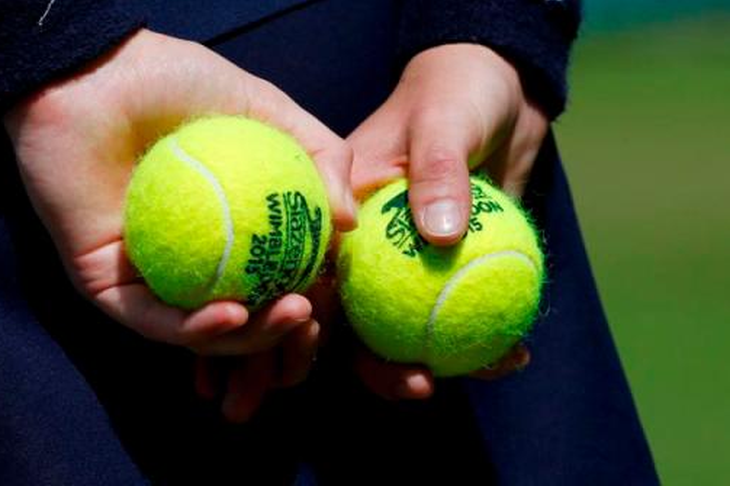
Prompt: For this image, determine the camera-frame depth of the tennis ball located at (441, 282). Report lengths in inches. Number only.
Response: 26.7

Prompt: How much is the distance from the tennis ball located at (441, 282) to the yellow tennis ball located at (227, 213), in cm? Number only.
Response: 8.6

